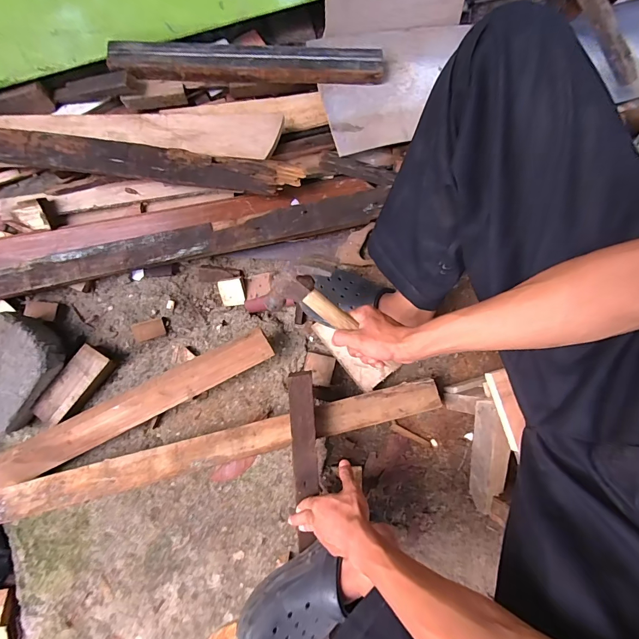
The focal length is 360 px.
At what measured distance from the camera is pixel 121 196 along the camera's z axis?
0.736 m

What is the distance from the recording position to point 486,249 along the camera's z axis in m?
0.440

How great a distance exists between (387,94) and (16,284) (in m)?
0.846

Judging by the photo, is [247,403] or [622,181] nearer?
[622,181]

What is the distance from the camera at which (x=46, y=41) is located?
684 millimetres

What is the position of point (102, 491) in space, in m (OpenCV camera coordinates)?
(-0.382, 0.302, 0.626)

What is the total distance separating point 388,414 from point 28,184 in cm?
89.4

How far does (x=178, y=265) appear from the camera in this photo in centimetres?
77.1

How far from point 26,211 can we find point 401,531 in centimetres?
96.8

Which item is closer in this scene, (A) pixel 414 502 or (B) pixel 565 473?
(B) pixel 565 473

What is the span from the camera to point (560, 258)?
0.396m

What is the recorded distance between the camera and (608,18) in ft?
2.582

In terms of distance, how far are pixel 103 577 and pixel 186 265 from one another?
62.6 centimetres

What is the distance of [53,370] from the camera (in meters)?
0.679

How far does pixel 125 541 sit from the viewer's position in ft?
2.246

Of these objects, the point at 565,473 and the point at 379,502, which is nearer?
the point at 565,473

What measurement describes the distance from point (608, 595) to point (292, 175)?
2.316ft

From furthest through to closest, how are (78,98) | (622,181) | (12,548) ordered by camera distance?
(78,98) > (12,548) > (622,181)

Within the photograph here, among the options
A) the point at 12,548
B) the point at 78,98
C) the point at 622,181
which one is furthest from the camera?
the point at 78,98

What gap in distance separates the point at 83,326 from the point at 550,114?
2.750 feet

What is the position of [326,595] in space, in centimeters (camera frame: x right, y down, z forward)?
(0.9, 39.1, 50.9)

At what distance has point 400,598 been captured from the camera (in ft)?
1.172

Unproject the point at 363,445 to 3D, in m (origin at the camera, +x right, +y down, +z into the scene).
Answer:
(0.093, 0.264, 0.754)
